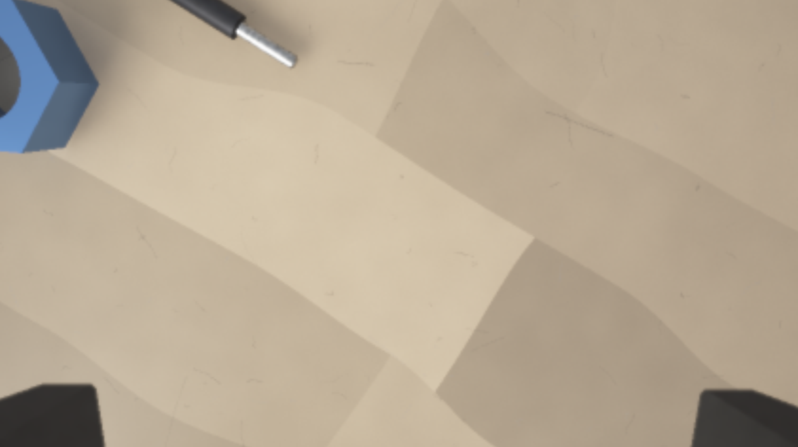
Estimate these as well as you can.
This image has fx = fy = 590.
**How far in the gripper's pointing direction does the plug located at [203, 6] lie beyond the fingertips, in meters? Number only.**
0.089

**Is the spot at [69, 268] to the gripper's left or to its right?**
left

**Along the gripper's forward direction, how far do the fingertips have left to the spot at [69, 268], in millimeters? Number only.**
97

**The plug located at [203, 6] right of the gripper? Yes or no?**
no

